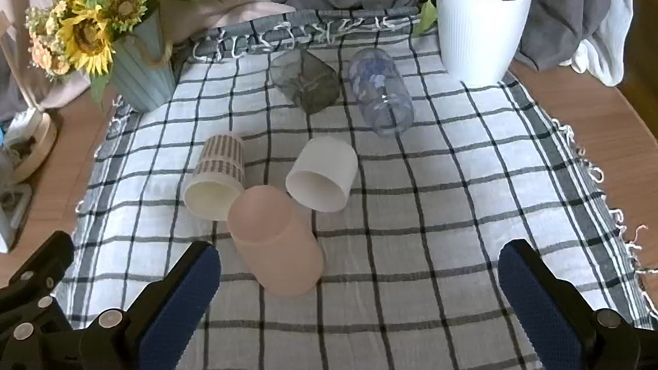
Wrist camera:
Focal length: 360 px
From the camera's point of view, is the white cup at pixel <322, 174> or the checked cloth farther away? the white cup
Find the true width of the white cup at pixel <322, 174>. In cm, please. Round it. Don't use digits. six centimetres
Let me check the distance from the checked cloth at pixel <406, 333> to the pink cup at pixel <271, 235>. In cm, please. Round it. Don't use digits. sixteen centimetres
